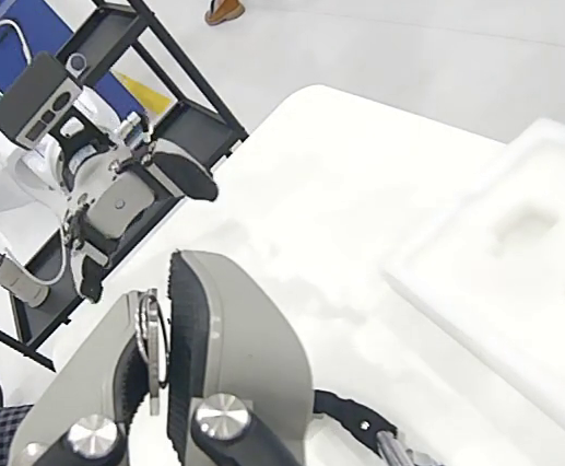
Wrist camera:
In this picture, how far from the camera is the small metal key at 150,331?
10.8 centimetres
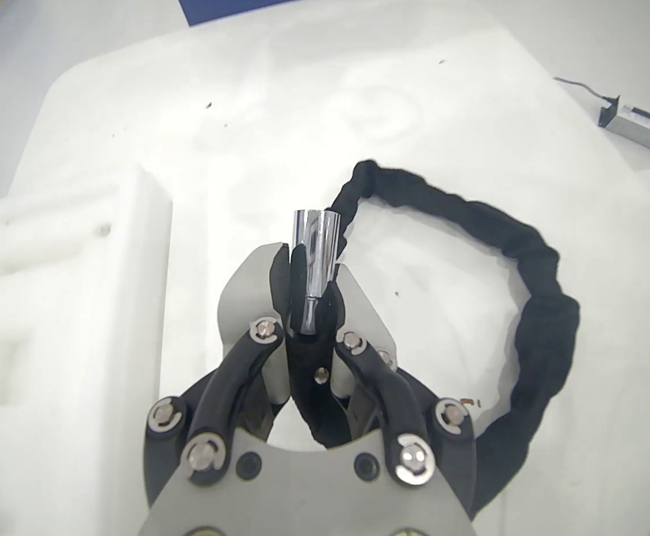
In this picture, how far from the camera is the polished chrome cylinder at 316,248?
11.6 centimetres
